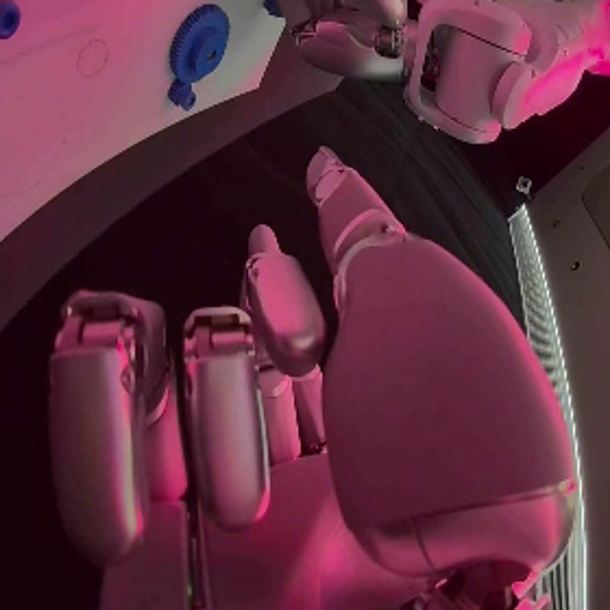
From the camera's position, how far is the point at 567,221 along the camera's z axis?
1.797 meters

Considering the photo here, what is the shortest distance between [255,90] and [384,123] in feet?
4.981

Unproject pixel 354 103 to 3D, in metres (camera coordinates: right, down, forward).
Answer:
(0.249, -0.881, 1.439)

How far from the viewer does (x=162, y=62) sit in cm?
19.6

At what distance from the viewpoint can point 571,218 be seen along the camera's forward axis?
1.757 m

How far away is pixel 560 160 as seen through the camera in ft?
6.986

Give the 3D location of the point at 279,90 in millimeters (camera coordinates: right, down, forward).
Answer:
(-50, -294, 455)

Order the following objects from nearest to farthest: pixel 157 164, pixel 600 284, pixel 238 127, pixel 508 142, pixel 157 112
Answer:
pixel 157 112
pixel 157 164
pixel 238 127
pixel 600 284
pixel 508 142

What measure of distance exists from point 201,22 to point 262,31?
120 millimetres

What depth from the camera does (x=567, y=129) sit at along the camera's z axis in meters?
1.964

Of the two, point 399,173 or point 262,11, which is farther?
point 399,173

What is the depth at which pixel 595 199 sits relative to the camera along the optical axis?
156.6cm

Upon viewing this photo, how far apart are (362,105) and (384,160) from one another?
1.123 ft

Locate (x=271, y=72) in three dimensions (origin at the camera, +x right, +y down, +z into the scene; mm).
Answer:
(-57, -271, 381)

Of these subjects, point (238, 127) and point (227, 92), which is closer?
point (227, 92)

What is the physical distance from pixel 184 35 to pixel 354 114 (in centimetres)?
140.4

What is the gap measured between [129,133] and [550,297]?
2.385 metres

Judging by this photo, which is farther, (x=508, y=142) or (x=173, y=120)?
(x=508, y=142)

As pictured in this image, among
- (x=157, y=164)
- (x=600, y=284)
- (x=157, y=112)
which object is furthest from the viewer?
(x=600, y=284)

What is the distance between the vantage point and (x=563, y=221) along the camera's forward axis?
184.5 cm

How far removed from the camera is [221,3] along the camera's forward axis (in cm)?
19.8

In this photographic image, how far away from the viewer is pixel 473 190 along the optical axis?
2.319 m

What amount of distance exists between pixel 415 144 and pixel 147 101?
1.989 metres
